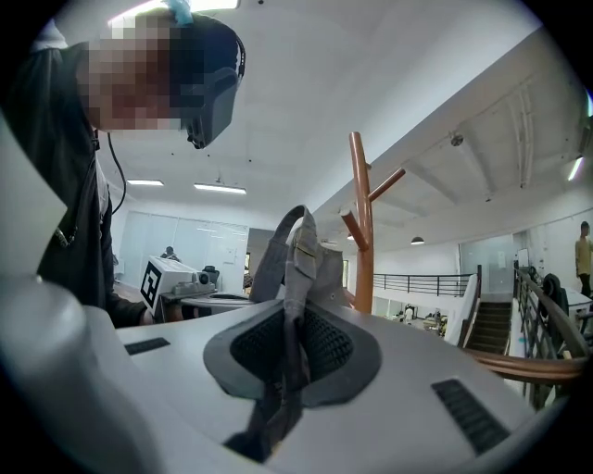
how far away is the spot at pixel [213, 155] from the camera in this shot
Its depth is about 2.72 m.
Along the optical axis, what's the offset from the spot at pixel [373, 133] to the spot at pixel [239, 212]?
The spot at pixel [239, 212] sits 2.98 m further back.
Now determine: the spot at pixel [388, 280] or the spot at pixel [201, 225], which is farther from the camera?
I think the spot at pixel [388, 280].
